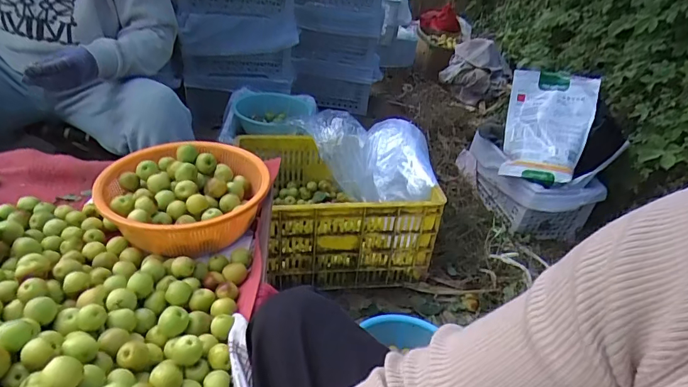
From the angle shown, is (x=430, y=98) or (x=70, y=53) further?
(x=430, y=98)

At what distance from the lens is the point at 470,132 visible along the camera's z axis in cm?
196.1

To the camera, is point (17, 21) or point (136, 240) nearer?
point (136, 240)

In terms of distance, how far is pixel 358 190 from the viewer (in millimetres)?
1337

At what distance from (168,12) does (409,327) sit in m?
1.086

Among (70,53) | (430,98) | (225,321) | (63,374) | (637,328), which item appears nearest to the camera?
(637,328)

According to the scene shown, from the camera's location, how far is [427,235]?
1132 mm

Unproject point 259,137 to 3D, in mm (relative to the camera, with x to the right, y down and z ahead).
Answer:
(-254, -167, 1342)

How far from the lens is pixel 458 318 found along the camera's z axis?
113.5 centimetres

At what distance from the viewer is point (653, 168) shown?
1478 millimetres

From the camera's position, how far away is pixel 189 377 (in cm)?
52.8

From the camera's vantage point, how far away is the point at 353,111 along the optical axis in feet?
7.744

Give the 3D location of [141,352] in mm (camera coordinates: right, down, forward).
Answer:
(-231, 181, 510)

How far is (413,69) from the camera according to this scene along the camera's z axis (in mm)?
2497

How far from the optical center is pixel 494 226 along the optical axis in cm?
149.9

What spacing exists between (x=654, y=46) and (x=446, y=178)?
0.860m

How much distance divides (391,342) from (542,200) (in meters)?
0.773

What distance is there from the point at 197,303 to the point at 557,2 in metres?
2.133

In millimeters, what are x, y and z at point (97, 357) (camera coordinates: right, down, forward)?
(-276, 183, 501)

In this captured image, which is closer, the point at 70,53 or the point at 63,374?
the point at 63,374

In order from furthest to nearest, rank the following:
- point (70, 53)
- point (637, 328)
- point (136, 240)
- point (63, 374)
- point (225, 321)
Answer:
point (70, 53) > point (136, 240) > point (225, 321) > point (63, 374) > point (637, 328)

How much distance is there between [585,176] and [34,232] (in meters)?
1.464

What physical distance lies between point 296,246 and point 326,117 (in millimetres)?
434
